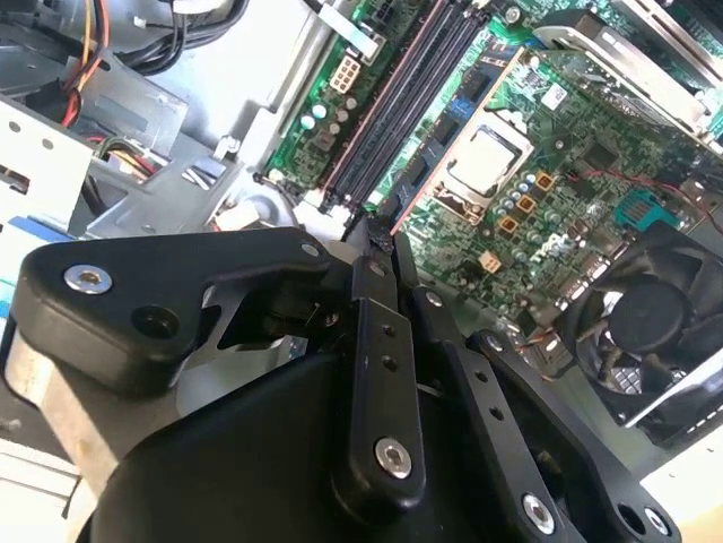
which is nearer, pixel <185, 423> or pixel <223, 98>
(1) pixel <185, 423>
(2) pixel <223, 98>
(1) pixel <185, 423>
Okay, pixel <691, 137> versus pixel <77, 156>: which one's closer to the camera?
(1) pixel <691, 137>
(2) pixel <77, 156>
(2) pixel <77, 156>
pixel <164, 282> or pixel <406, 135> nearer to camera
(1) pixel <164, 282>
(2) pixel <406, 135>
(1) pixel <164, 282>
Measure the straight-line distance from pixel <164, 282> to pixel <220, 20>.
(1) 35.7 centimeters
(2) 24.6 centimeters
(2) 24.6 centimeters
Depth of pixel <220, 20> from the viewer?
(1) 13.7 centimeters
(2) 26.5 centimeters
(2) 26.5 centimeters
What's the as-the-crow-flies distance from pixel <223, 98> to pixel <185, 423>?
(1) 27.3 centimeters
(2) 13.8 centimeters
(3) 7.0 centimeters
(1) 27.3 centimeters
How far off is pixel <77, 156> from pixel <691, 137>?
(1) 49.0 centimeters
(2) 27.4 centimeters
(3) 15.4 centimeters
(2) 27.4 centimeters
